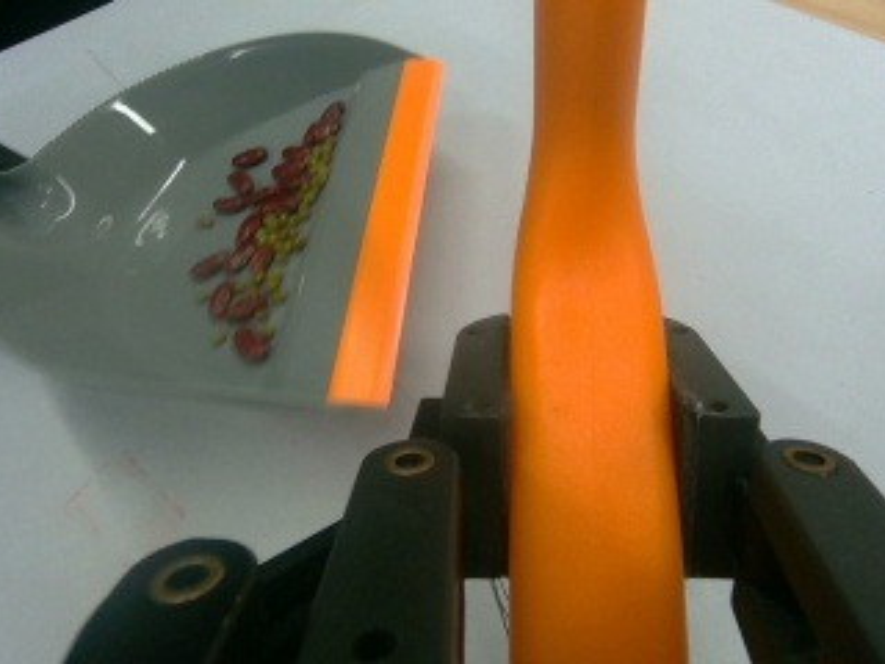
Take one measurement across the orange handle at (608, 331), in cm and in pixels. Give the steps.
Real size ≈ 2.2 cm
Edge pixels: (513, 334), (662, 330)
Size in pixels = sqrt((662 - 513)^2 + (334 - 330)^2) = 149 px
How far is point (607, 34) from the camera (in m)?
0.090
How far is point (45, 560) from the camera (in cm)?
20.8
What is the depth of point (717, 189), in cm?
26.7
